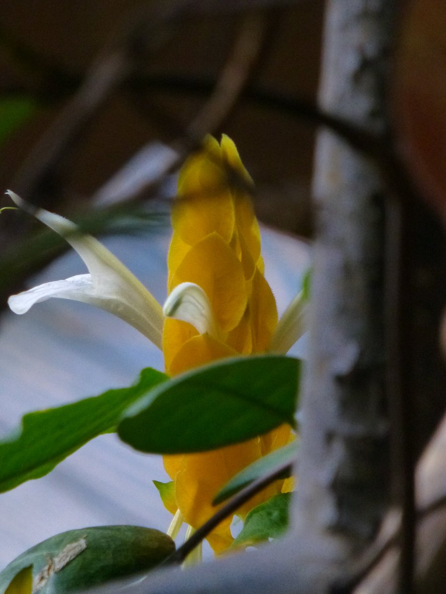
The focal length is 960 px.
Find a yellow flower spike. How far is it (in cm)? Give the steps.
Location: (201, 308)
Edges: (184, 166), (228, 546)
Size in pixels = sqrt((228 - 184)**2 + (546 - 166)**2) = 383 px
Physical size ~ 9.1 cm
Depth = focal length * physical size / size in pixels = 960 * 9.1 / 383 = 22.8 cm
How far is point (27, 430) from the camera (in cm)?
20.1
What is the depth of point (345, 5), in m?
0.172
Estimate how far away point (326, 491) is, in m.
0.150
